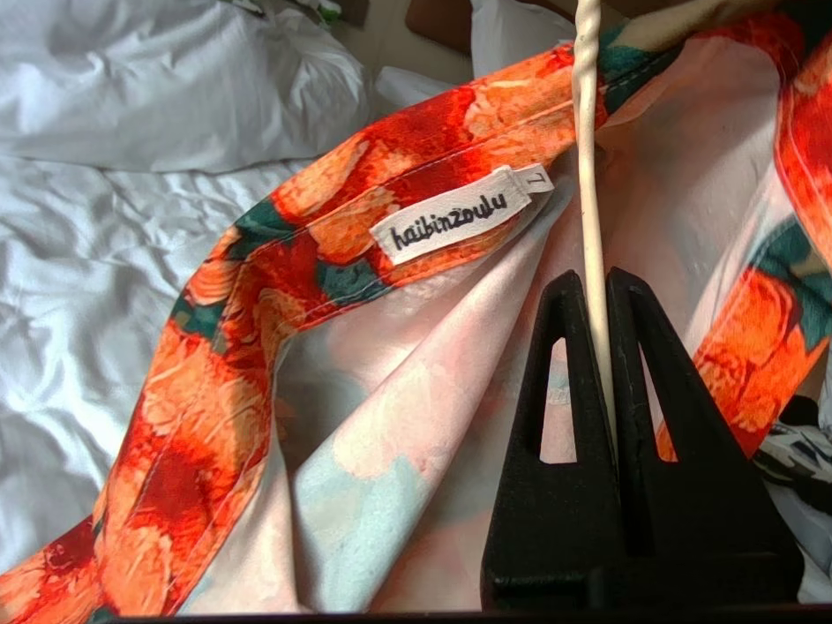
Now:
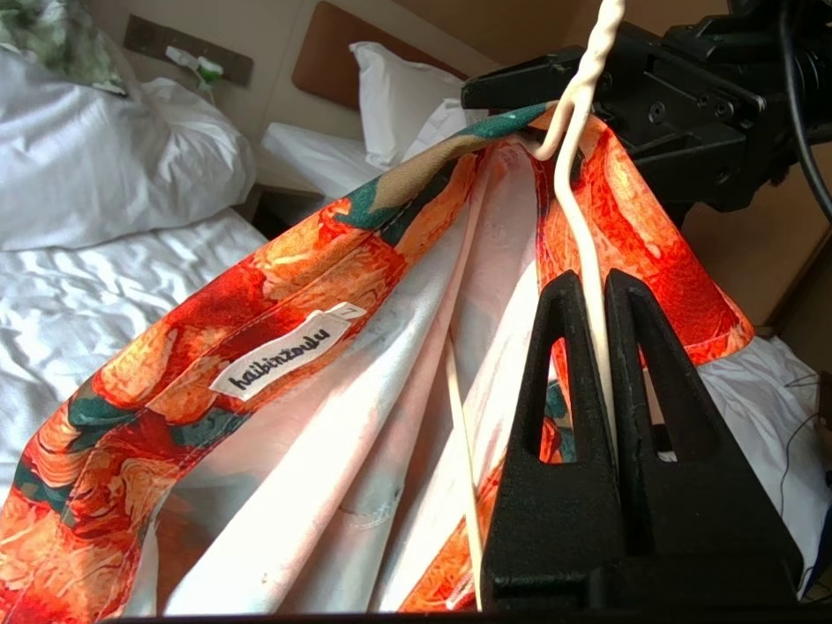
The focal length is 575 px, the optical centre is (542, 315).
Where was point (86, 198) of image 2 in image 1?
[226, 119]
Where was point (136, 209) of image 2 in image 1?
[270, 135]
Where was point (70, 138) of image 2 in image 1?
[212, 55]
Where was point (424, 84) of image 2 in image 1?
[536, 25]
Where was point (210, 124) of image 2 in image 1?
[336, 55]
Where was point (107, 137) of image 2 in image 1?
[245, 56]
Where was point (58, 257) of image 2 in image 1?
[199, 181]
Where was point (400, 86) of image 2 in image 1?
[512, 27]
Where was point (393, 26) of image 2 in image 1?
out of view
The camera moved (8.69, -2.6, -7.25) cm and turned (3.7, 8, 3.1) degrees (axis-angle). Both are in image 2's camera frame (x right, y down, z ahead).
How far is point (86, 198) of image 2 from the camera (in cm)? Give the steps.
Match in image 1: (226, 119)
Lens distortion: small
With the camera's turn undone = (226, 119) rotated by (-3.7, -8, -3.1) degrees = (110, 164)
Parallax in y = 164 − 198 = -34 px
Pixels from centre = 164 − 315 = -151 px
Depth = (focal length × move down − pixels from centre × move ahead) / parallax = (575 × (-2.6) − (-151) × (-7.25)) / (-34) = (-1495 − 1094.75) / (-34) = -2589.75 / (-34) = 76.2 cm
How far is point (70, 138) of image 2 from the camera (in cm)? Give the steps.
Match in image 1: (212, 55)
Lens distortion: small
With the camera's turn undone = (212, 55) rotated by (-3.7, -8, -3.1) degrees = (92, 97)
Parallax in y = 97 − 138 = -41 px
Pixels from centre = 97 − 315 = -218 px
Depth = (focal length × move down − pixels from centre × move ahead) / parallax = (575 × (-2.6) − (-218) × (-7.25)) / (-41) = (-1495 − 1580.5) / (-41) = -3075.5 / (-41) = 75.0 cm
